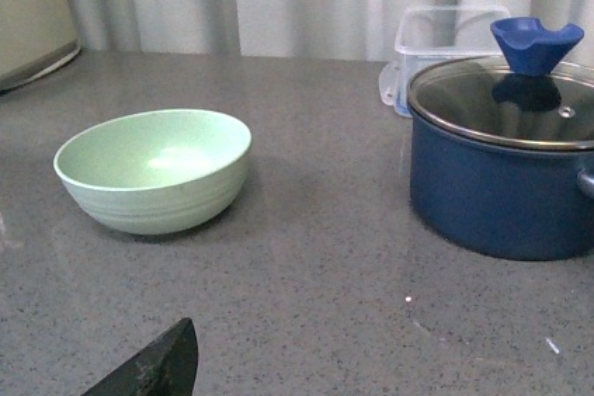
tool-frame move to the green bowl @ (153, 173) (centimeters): 18.9 to the left, then 13.6 down, then 33.8 forward
